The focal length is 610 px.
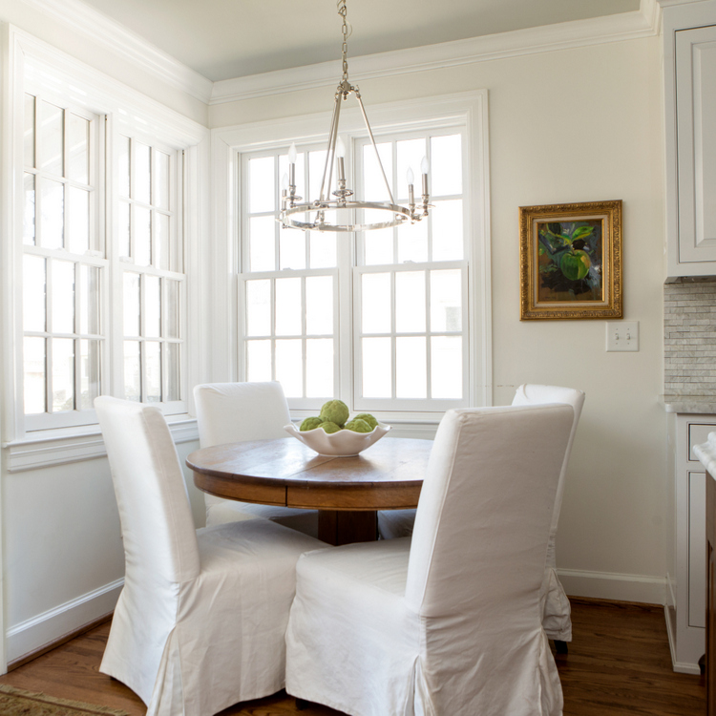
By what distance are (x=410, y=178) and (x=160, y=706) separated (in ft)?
5.75

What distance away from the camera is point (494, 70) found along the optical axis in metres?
2.93

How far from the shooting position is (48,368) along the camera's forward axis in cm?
251

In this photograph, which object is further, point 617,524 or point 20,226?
point 617,524

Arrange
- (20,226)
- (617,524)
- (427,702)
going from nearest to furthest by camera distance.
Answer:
(427,702) < (20,226) < (617,524)

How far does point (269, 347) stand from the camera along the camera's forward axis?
342 cm

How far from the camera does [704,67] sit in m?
2.30

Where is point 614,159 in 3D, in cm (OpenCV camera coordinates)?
(115, -89, 275)

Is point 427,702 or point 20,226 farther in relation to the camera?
point 20,226

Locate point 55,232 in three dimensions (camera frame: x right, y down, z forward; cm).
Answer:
(-127, -53, 257)

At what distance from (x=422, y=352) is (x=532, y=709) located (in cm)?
182

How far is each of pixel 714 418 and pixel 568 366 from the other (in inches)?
28.5

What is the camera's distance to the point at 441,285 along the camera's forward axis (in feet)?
10.2

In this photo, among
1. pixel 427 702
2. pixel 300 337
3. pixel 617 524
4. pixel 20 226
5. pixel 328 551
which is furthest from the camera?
pixel 300 337

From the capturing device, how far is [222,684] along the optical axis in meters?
1.82

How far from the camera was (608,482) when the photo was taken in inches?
108

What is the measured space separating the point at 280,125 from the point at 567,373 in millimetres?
1960

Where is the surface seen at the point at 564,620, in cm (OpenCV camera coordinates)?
(74, 94, 220)

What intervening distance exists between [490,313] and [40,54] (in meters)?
2.16

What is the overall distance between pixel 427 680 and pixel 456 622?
0.49ft

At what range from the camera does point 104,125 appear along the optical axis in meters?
2.80

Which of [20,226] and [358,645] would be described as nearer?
[358,645]

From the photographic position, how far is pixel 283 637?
1909 mm
